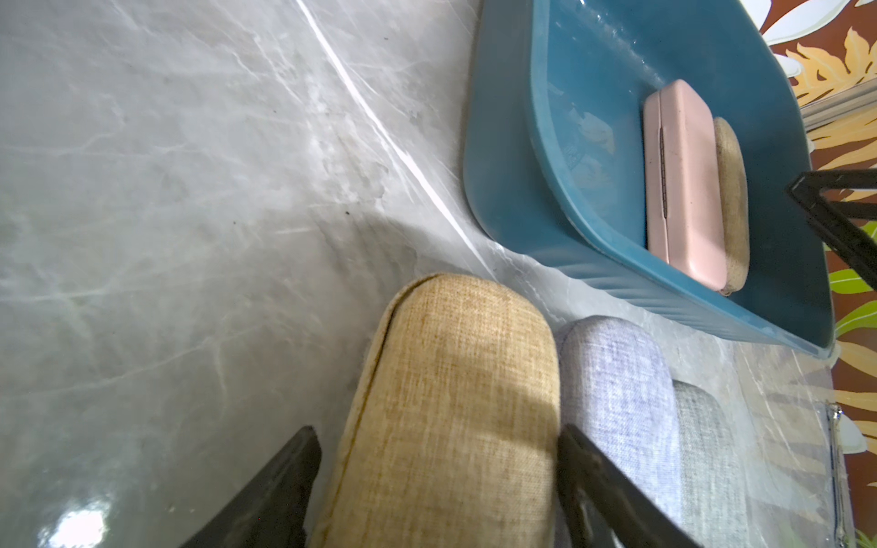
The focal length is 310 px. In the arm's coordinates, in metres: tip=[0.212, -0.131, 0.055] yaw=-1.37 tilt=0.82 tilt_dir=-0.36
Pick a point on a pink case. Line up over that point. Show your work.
Pink case: pixel (683, 202)
Spot straight below the gripper: (383, 413)
Error right in the image ≈ 0.223 m
Error up in the image ≈ 0.124 m
Image right, in the arm's axes = (cos(yaw), sin(yaw)) = (cos(-1.37), sin(-1.37)) = (0.199, -0.980)
Image up, in the arm's axes = (-sin(yaw), cos(yaw)) = (0.980, 0.199)
Move = error right × image right + error up × image up = 0.223 × (0.199, -0.980) + 0.124 × (0.980, 0.199) = (0.166, -0.194) m
Goal = tip + move = (0.212, -0.131) + (0.166, -0.194) = (0.378, -0.325) m
Length of the move = √(0.166² + (-0.194)²) = 0.255 m
Lined up already (within 0.02 m)? 0.255 ≥ 0.02, so no
